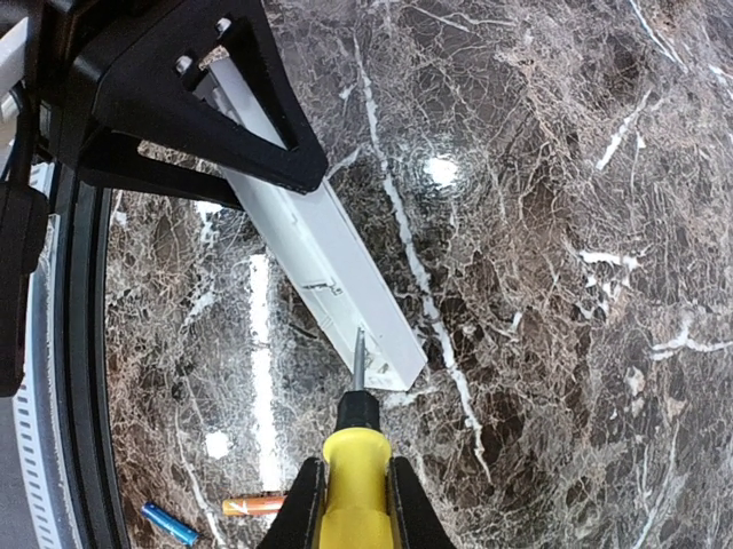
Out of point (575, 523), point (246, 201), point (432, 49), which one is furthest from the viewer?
point (432, 49)

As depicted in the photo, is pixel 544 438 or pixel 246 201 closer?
pixel 246 201

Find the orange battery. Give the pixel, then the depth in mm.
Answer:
(254, 506), 197 mm

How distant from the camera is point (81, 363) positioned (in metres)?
0.228

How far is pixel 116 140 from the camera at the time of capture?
4.63 inches

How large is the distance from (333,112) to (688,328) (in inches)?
9.89

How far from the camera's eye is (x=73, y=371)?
0.229 m

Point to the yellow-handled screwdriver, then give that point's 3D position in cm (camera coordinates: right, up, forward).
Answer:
(356, 458), at (0.0, -4.6, 9.2)

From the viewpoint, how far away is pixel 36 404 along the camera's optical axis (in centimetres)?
23.1

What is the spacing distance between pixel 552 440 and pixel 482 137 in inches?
6.78

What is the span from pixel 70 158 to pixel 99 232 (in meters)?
0.160

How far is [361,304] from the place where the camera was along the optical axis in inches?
5.90

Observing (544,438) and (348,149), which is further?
(348,149)

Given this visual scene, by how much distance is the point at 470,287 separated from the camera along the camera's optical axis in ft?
0.646

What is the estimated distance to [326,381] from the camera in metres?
0.202

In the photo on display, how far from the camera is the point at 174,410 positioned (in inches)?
8.40

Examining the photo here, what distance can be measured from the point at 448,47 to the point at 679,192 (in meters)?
0.174

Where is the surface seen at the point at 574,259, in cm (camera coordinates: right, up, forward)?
(11.8, 0.9, 19.0)

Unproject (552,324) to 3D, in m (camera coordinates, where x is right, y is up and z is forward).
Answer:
(0.103, -0.026, 0.188)
